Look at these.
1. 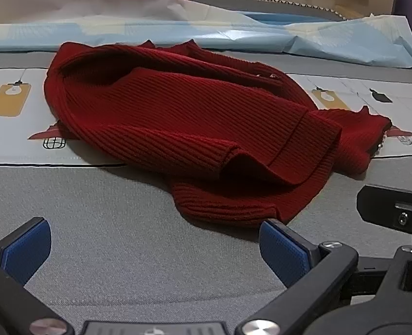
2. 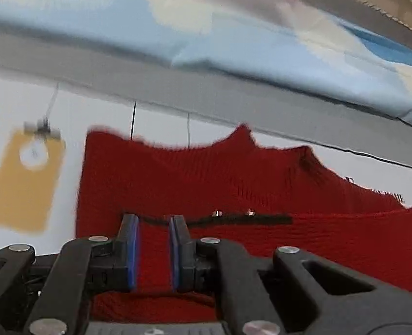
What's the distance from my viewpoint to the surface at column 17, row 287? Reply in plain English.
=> The surface at column 17, row 287 is at a depth of 7.7 centimeters.
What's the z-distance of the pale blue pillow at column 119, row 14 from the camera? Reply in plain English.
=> The depth of the pale blue pillow at column 119, row 14 is 51.6 centimeters.
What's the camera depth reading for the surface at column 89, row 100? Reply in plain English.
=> The z-distance from the camera to the surface at column 89, row 100 is 41.5 centimeters.
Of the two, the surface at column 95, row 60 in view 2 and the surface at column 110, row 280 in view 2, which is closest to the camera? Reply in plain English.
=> Comparing the surface at column 95, row 60 in view 2 with the surface at column 110, row 280 in view 2, the nearer to the camera is the surface at column 110, row 280 in view 2.
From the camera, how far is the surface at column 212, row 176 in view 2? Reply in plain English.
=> From the look of it, the surface at column 212, row 176 in view 2 is 39.1 centimeters from the camera.
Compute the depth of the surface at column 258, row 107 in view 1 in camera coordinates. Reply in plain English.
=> The distance between the lens and the surface at column 258, row 107 in view 1 is 51.6 centimeters.
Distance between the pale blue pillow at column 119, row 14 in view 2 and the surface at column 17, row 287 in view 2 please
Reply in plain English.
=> The straight-line distance between the pale blue pillow at column 119, row 14 in view 2 and the surface at column 17, row 287 in view 2 is 52.1 centimeters.
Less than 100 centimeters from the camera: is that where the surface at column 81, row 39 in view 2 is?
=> Yes.
